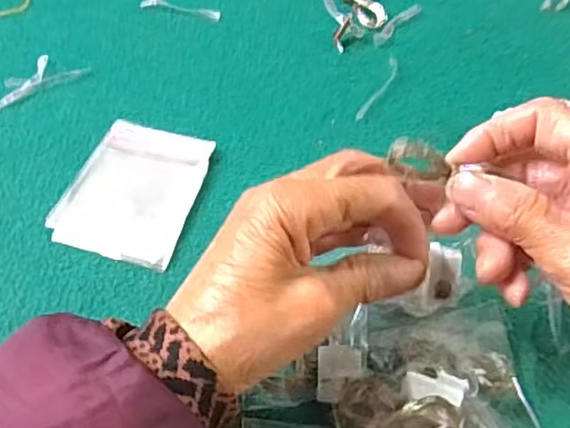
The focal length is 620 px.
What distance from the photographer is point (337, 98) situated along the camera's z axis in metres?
0.44

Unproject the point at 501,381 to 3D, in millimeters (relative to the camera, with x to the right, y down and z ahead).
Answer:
(98, 77, 297)

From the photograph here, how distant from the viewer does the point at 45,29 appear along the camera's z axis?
1.555 ft

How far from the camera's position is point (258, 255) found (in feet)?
0.76

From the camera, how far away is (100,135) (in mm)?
408

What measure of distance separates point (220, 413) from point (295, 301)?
50 millimetres

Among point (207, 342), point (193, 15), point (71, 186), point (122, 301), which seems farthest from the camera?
point (193, 15)

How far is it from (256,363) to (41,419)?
7.8cm

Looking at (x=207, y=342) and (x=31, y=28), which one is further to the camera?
(x=31, y=28)

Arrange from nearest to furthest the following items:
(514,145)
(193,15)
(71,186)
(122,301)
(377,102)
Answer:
(514,145) < (122,301) < (71,186) < (377,102) < (193,15)

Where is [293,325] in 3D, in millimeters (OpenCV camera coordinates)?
(2, 41, 228)

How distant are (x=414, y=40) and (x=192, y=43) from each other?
164 mm

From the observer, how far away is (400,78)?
17.66 inches

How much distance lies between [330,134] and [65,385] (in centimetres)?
25.9

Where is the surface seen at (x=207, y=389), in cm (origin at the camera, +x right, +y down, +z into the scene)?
(-2.8, 6.4, 22.2)

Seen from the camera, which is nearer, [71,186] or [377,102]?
[71,186]

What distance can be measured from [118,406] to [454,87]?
33.2cm

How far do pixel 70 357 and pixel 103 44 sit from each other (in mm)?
311

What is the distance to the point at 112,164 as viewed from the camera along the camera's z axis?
0.39m

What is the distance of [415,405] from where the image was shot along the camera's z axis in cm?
27.2

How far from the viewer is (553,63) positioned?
464 mm

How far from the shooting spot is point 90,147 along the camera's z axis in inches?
15.80
